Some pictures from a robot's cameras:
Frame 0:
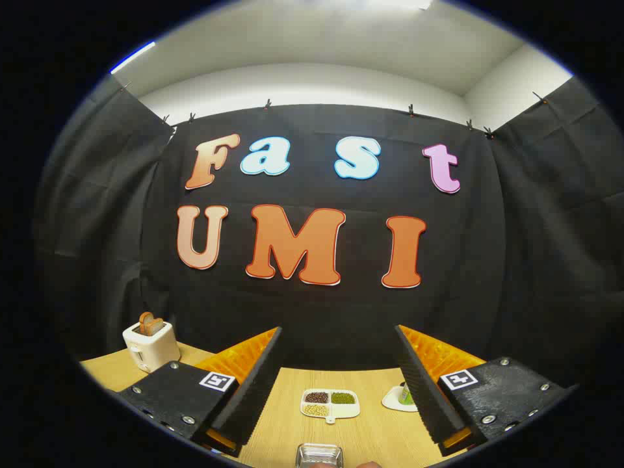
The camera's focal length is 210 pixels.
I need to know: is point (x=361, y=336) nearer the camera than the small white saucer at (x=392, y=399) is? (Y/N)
N
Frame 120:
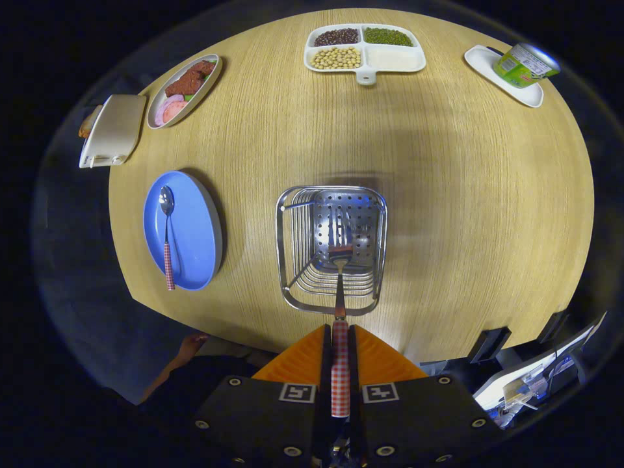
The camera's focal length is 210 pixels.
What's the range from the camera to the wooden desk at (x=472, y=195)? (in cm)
Around 18.4 cm
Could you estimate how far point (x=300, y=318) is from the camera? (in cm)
Around 29.8 cm
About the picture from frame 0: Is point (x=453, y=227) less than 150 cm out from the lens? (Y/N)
Y
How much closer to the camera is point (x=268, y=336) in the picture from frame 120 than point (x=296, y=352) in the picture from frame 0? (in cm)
34.3 cm
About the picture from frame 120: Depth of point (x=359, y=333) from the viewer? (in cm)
Around 11.9 cm
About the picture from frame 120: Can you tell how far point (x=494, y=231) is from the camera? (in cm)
Around 18.2 cm
